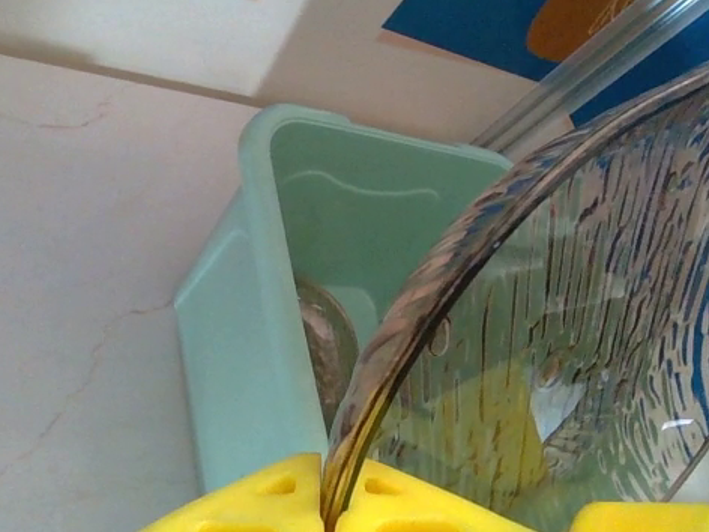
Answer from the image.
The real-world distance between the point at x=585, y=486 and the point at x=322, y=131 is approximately 24.6 centimetres.
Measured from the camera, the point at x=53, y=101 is 47.2 centimetres away.
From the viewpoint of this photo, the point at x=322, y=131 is 35.2 centimetres away.
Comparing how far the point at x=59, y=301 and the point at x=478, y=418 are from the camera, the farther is the point at x=59, y=301.
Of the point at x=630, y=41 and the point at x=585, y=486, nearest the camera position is the point at x=585, y=486.
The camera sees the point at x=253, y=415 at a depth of 32.2 centimetres.
